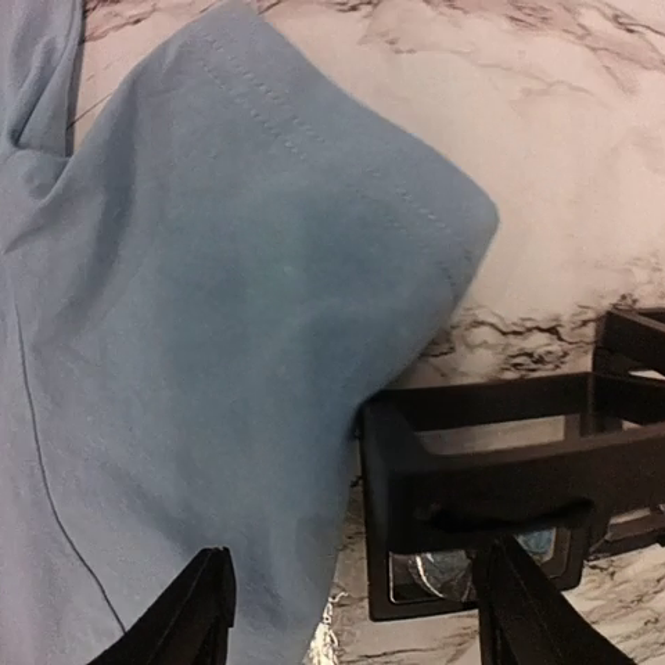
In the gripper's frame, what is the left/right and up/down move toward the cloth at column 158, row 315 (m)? 0.049 m to the left, then 0.038 m up
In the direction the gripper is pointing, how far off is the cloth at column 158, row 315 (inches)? 1.9 in
